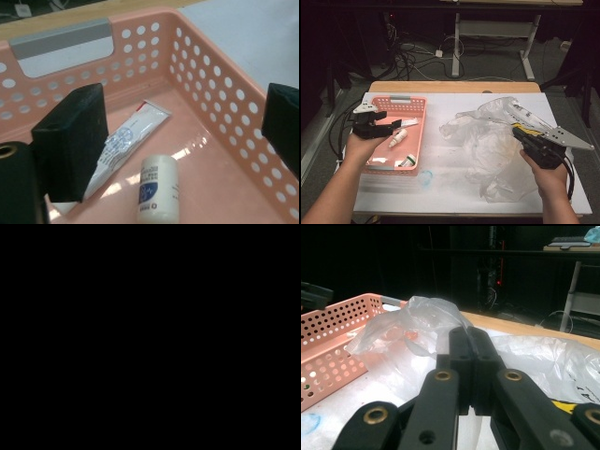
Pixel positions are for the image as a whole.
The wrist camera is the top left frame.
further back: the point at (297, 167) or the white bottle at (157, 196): white bottle at (157, 196)
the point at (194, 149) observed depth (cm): 23.3
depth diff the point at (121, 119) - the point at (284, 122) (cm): 16.4
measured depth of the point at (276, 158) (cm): 17.5
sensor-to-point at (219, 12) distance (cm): 38.6
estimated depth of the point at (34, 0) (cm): 156.1
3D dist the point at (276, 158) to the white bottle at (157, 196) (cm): 9.4
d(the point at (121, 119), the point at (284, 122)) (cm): 18.2
